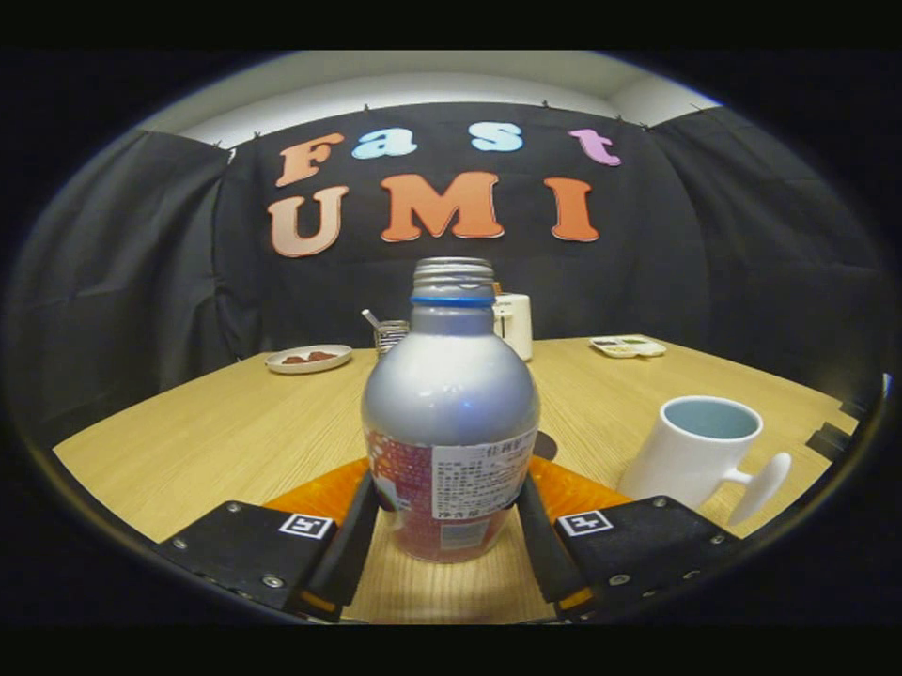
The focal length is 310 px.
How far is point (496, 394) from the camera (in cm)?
9.0
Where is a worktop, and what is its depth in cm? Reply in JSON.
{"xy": [203, 440], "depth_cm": 28.0}
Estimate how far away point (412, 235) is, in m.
0.782
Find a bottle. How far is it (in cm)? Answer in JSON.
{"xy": [449, 412], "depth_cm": 8.7}
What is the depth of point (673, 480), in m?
0.114
